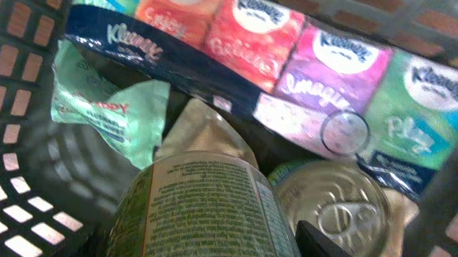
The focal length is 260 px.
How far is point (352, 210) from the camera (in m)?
0.151
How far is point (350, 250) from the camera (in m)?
0.151
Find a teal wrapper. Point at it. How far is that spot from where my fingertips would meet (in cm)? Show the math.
Where the fingertips would meet: pixel (202, 235), depth ≈ 9.5 cm
Teal wrapper: pixel (124, 113), depth ≈ 18.3 cm
Forward = object depth - fingertip depth = 18.3 - 9.5 = 8.8 cm
Right of the fingertips ≈ -5.6 cm
Down from the fingertips ≈ -5.5 cm
Total distance = √(forward² + right² + down²) = √(8.8² + (-5.6)² + (-5.5)²) = 11.8 cm
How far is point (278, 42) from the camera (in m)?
0.157
